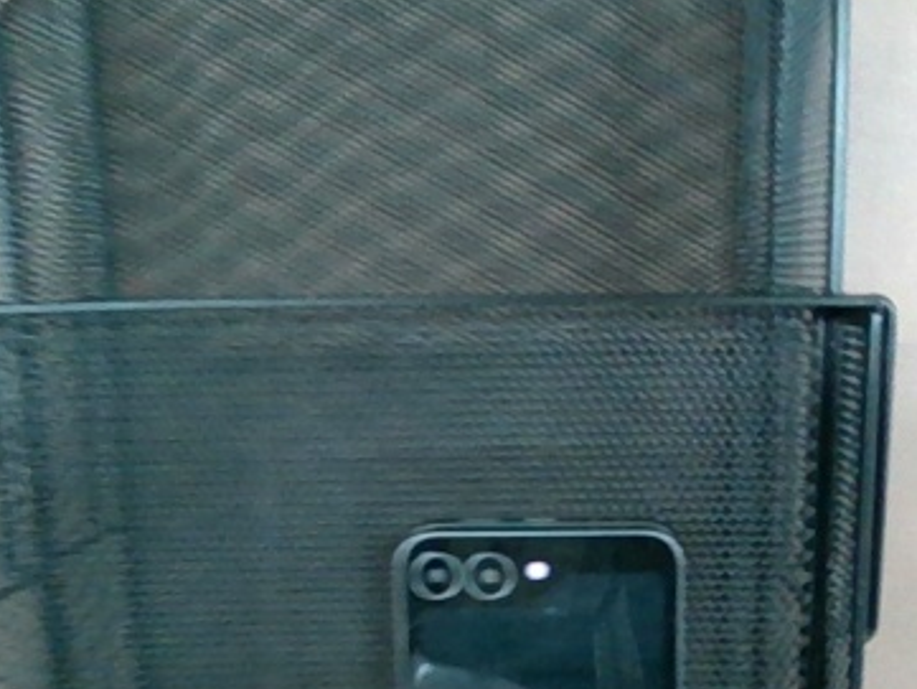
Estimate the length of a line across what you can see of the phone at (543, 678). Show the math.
Real size ~ 7.2 cm
Opposite edges: (400, 678), (679, 678)
Size in pixels = 679 - 400 = 279 px
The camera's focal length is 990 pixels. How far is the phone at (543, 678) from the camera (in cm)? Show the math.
Distance from the camera = focal length * real size / size in pixels = 990 * 7.2 / 279 = 25.5 cm
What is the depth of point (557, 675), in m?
0.250
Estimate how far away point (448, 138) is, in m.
0.360
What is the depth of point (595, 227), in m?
0.366
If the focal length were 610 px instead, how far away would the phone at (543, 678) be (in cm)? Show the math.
Distance from the camera = focal length * real size / size in pixels = 610 * 7.2 / 279 = 15.7 cm
